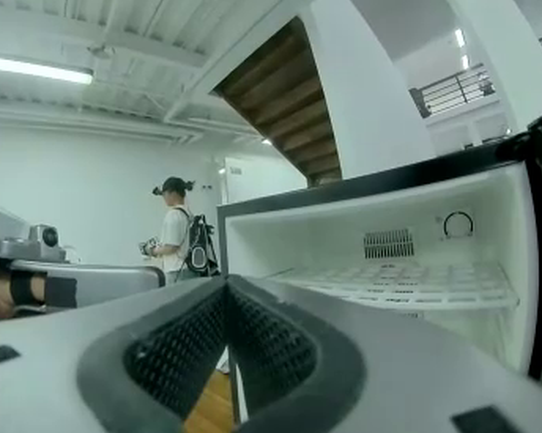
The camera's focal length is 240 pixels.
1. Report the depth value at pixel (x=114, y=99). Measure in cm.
247.0
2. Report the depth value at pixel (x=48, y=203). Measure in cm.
222.6
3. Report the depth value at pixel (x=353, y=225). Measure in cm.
48.2
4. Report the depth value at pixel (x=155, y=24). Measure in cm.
149.5
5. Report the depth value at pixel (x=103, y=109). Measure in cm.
259.0
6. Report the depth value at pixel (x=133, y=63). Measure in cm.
191.4
